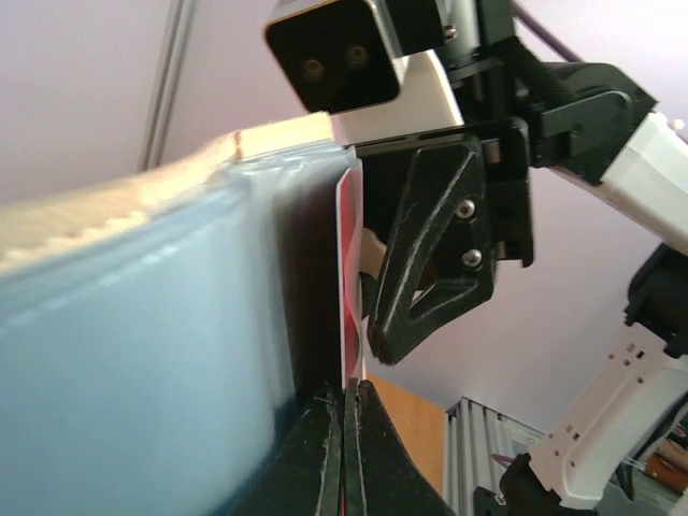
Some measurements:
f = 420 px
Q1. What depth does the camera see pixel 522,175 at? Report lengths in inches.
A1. Depth: 6.7 in.

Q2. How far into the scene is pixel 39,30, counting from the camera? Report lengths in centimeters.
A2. Depth: 51.7 cm.

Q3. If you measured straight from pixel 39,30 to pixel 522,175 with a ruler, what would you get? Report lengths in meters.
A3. About 0.617 m apart.

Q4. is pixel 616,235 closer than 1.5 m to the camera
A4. Yep.

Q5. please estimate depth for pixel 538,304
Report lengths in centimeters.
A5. Close to 72.5 cm.

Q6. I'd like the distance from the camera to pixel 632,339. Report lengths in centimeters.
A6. Pixel 632,339 sits about 38.9 cm away.

